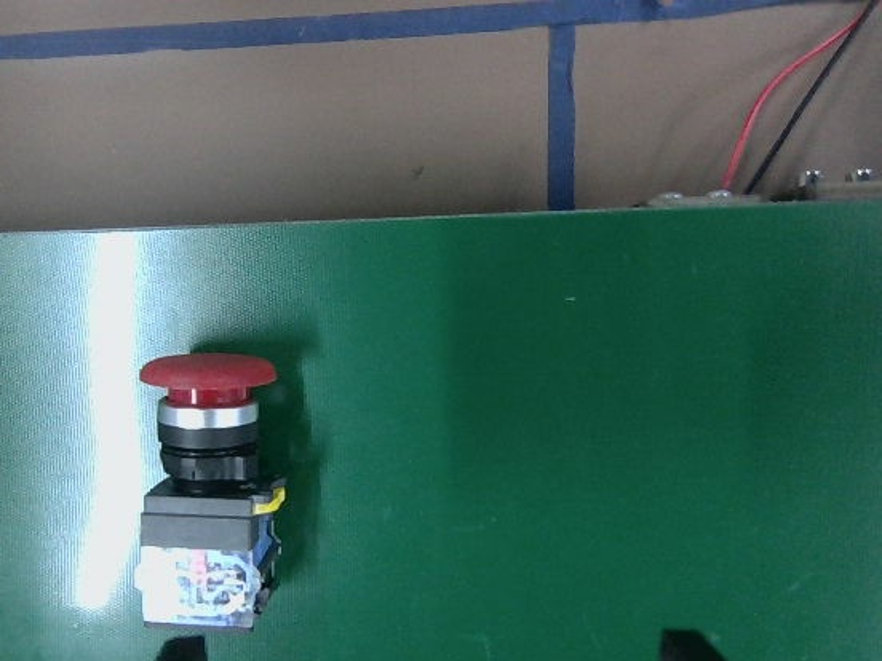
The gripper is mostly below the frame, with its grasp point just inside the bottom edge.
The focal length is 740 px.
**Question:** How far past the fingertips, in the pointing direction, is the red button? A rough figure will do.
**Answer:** 2 inches

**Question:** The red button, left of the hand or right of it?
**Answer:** left

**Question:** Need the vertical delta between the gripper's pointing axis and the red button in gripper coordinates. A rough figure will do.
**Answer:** 2 inches up

